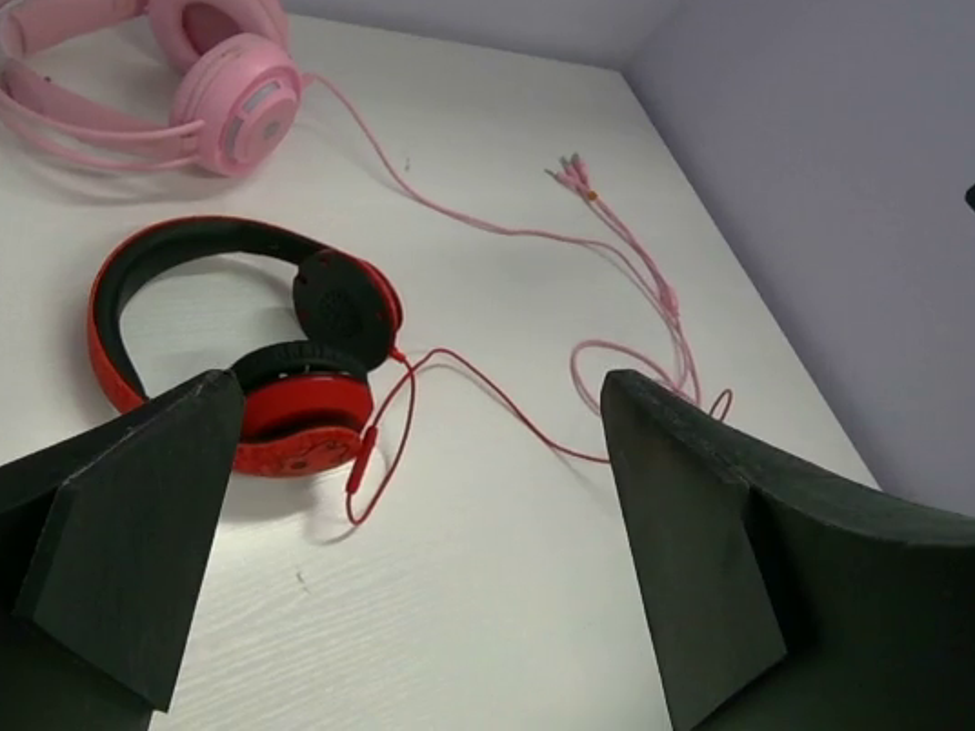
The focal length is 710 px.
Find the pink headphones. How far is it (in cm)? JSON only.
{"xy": [215, 17], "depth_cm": 52.4}
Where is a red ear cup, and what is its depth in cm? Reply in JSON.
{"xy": [344, 302], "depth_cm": 46.6}
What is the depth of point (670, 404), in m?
0.124
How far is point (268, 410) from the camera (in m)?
0.386
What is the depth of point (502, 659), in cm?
45.1
